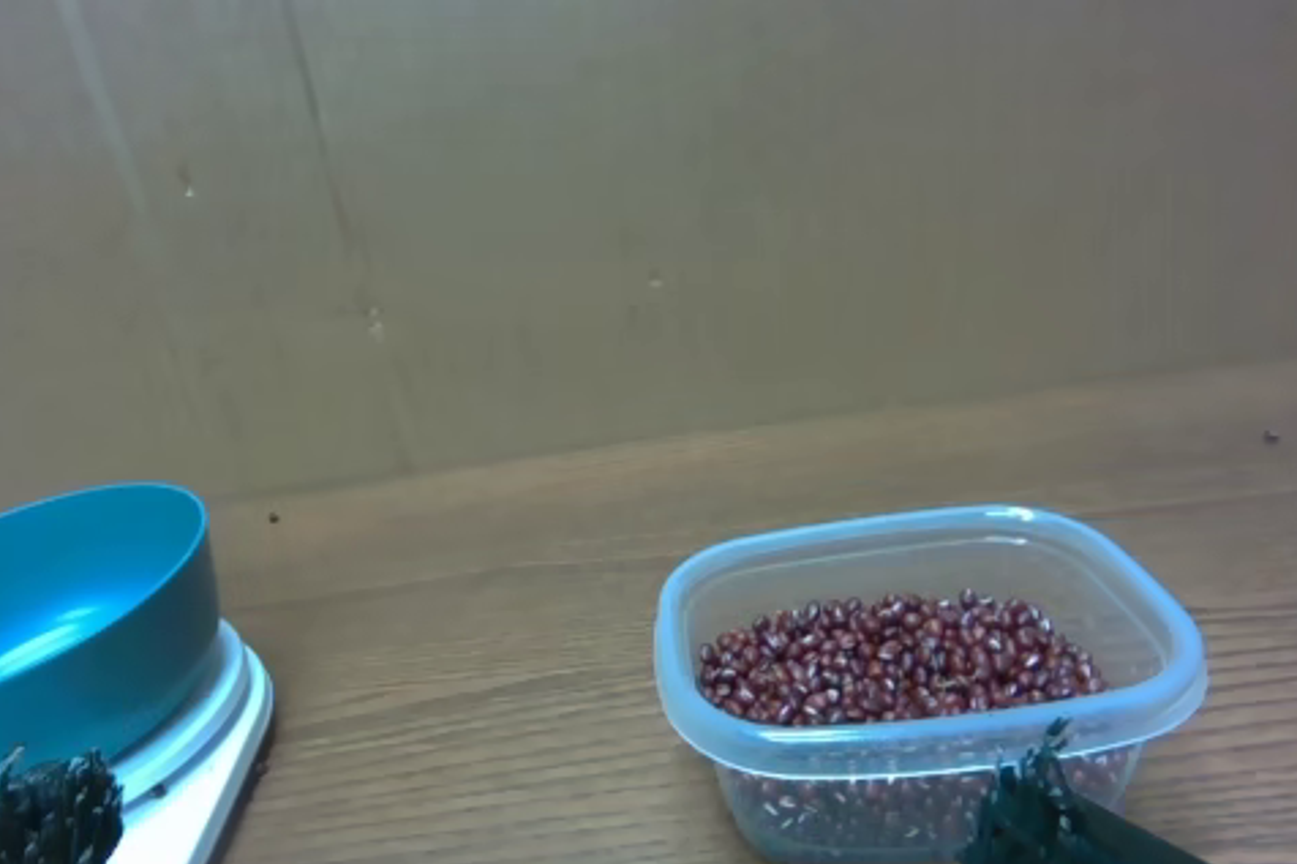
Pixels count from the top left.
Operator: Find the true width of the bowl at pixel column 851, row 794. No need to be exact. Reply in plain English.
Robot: It measures about 15 cm.
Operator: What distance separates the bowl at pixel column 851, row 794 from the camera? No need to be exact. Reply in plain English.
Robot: Looks like 25 cm.
